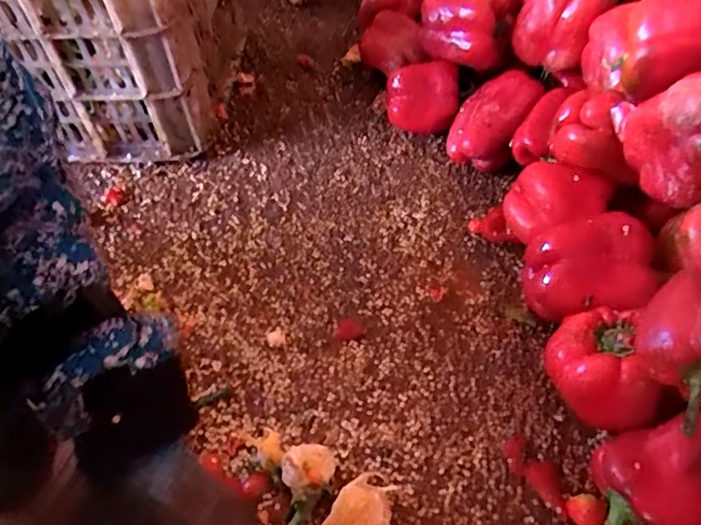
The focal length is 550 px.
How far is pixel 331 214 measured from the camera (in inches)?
25.19

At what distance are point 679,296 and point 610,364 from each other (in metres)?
0.069

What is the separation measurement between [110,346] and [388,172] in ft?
1.386

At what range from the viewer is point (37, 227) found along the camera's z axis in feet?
1.092

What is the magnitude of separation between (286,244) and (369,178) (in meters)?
0.140

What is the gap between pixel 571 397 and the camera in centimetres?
45.0

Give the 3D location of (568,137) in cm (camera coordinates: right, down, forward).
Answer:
(21.1, -12.1, 53.7)

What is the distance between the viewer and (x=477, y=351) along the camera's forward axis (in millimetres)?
516

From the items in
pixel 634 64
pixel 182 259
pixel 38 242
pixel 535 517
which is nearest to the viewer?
pixel 38 242

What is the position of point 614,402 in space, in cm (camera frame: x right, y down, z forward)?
(20.4, 10.8, 42.7)

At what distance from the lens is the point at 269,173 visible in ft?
2.243

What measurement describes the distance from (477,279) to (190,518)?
0.361 m

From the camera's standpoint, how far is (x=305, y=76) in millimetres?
831

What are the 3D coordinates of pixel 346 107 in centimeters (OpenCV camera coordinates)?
(-0.6, -21.6, 77.2)

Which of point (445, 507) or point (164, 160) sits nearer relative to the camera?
point (445, 507)

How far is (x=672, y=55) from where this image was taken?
1.512 ft

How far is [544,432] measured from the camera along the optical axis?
46.5 centimetres

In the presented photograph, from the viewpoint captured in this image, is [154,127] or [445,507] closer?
[445,507]

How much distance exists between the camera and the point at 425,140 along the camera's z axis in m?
0.707

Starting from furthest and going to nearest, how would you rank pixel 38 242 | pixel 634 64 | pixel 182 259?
pixel 182 259 → pixel 634 64 → pixel 38 242

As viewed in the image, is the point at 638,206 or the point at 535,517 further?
the point at 638,206

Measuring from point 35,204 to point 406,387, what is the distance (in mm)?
325

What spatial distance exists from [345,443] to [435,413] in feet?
0.269
